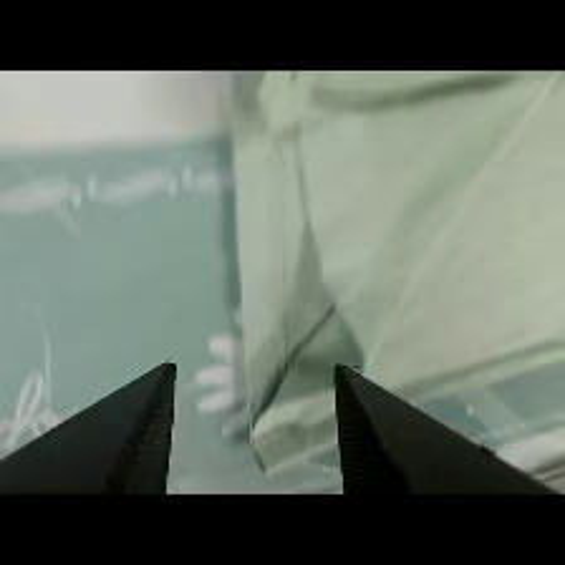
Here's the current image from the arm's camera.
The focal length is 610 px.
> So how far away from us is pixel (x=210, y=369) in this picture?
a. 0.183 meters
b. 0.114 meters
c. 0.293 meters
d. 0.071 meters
c
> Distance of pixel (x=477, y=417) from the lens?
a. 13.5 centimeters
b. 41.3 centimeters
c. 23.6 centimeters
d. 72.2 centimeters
b
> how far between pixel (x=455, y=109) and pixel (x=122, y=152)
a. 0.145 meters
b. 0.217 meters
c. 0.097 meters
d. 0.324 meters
a
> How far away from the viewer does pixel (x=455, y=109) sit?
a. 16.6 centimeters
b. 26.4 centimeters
b
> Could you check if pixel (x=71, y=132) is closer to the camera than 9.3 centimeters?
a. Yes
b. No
b
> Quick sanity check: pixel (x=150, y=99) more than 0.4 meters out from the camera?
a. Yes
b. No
b
